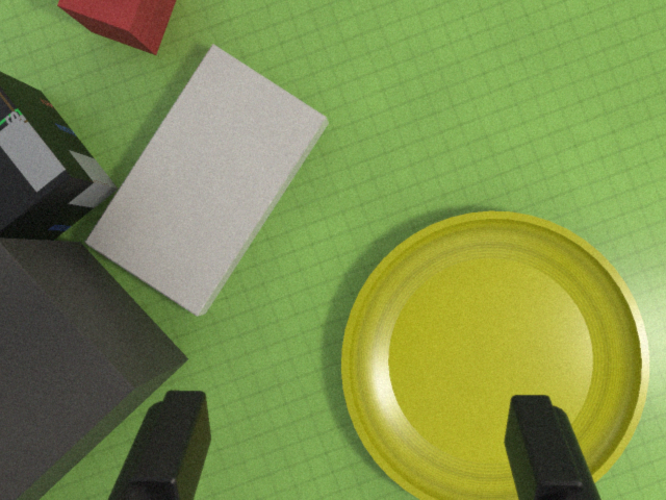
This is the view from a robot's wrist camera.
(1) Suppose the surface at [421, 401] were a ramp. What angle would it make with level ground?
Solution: 0°
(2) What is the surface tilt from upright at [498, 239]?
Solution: 68°
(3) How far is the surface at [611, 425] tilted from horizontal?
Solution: 33°
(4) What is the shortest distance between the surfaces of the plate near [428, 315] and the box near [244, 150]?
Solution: 7cm
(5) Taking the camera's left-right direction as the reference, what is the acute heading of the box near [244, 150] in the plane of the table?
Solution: 57°
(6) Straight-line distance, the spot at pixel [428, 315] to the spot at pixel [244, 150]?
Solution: 14cm
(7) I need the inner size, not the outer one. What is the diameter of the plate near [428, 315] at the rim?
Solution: 16cm
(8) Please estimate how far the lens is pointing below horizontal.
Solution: 86°
